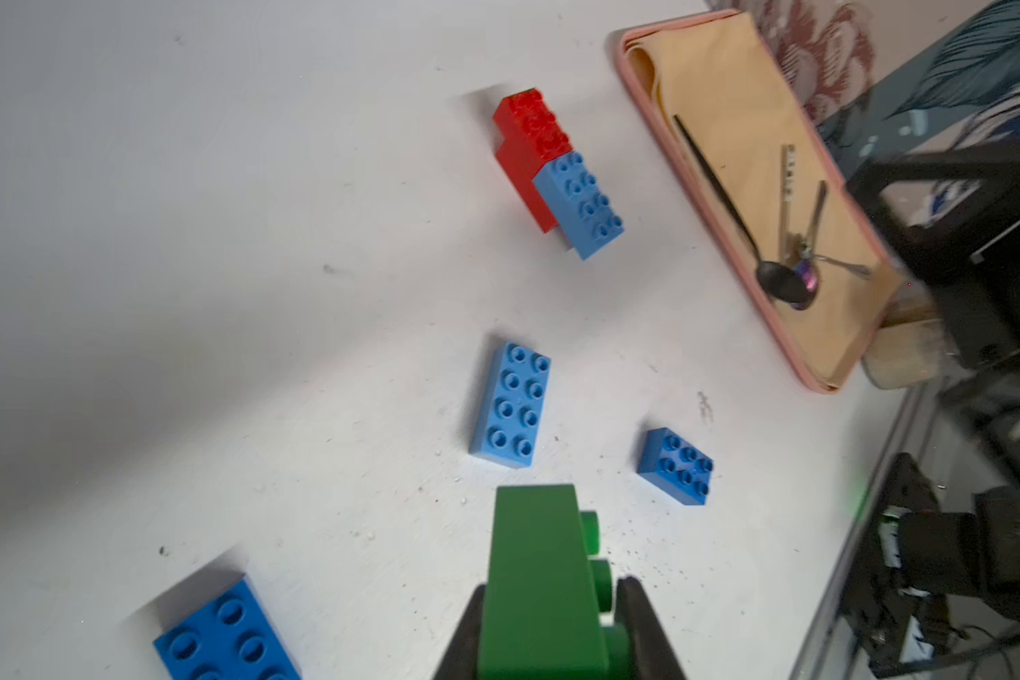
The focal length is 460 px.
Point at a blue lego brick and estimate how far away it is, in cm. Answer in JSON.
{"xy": [503, 443], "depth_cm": 25.3}
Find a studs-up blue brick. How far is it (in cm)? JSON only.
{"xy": [226, 659], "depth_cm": 17.7}
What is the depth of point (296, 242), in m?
0.249
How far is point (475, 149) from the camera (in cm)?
32.6
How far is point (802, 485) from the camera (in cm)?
40.2
